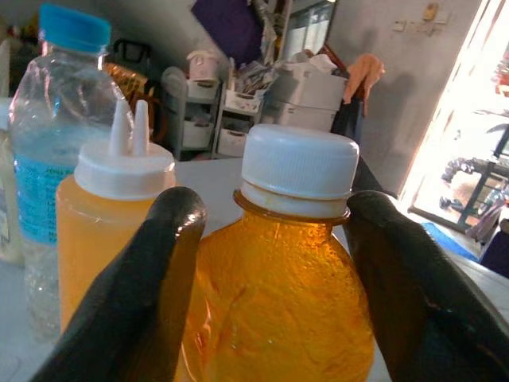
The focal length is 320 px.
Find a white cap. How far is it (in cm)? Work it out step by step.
Position in the image: (117, 170)
Endpoints: (75, 178), (149, 142)
Apparent span = √((149 - 75)² + (178 - 142)²) = 82 px
Physical span ≈ 3.6 cm
Depth = focal length × physical span / apparent span = 320 × 3.6 / 82 = 14.0 cm
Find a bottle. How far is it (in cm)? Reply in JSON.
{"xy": [278, 313], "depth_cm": 8.0}
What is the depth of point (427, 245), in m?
0.068
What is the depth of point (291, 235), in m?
0.079
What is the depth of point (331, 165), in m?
0.073
